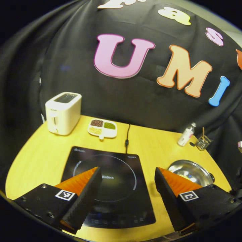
Distance of the cooktop at (x=108, y=181) from camera < 20 cm? True or false?
=> False.
Need depth of the surface at (x=121, y=129) from the camera. In cm, please.
=> About 64.4 cm.
please estimate depth for the pot at (x=191, y=171)
In cm, please.
=> About 36.0 cm.
how far away is the surface at (x=156, y=122) from the camera in this shot
In cm, please.
=> About 71.1 cm.
quick check: the white toaster at (x=63, y=112) or the surface at (x=42, y=84) closer to cam?
=> The white toaster at (x=63, y=112).
What distance is the small bottle at (x=186, y=134) from the camera at in cm?
=> About 56.8 cm.
